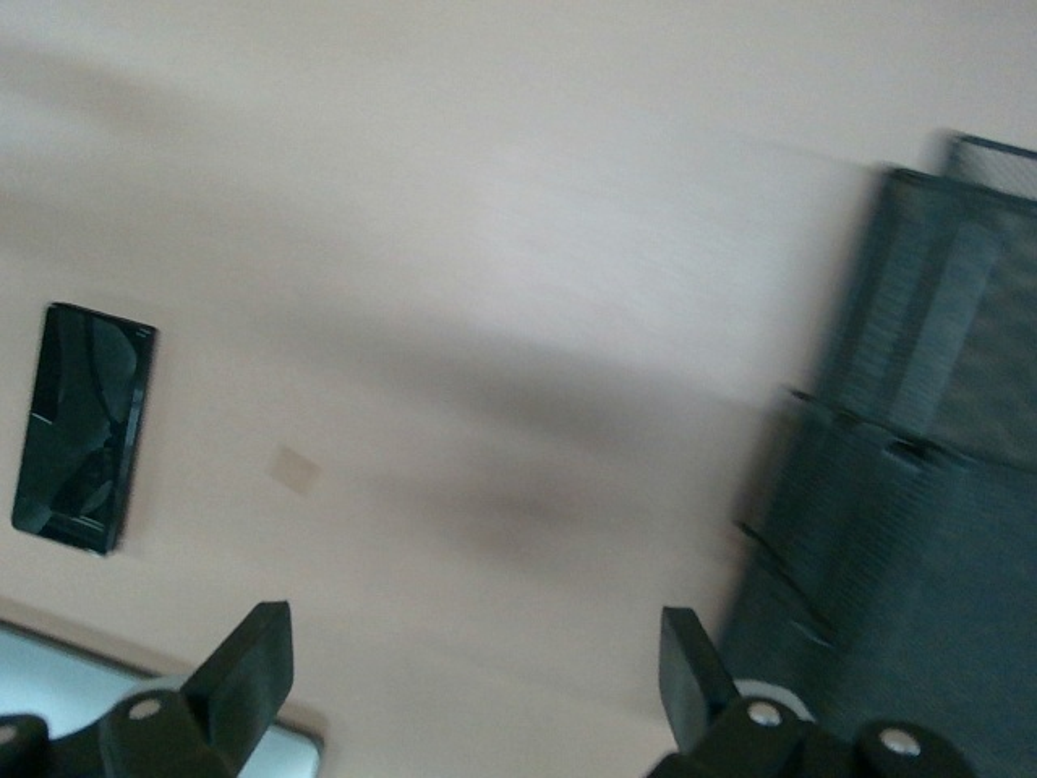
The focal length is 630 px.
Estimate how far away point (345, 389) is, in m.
0.398
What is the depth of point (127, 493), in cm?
42.1
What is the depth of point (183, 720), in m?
0.105
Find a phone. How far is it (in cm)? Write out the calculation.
Position in the image: (94, 355)
Edges: (63, 542), (103, 314)
Apparent size = √((103 - 63)² + (542 - 314)²) = 231 px
True size ≈ 15.9 cm
Depth = focal length · true size / apparent size = 630 · 15.9 / 231 = 43.4 cm
